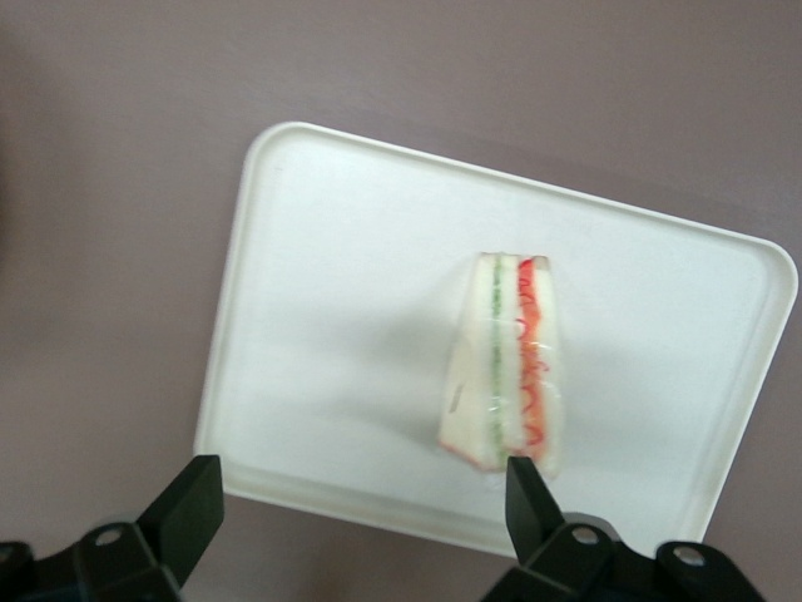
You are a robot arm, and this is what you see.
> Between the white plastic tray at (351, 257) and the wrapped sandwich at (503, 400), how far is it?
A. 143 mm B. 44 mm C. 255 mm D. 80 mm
A. 143 mm
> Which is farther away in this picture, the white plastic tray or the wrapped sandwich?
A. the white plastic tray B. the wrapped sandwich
A. the white plastic tray
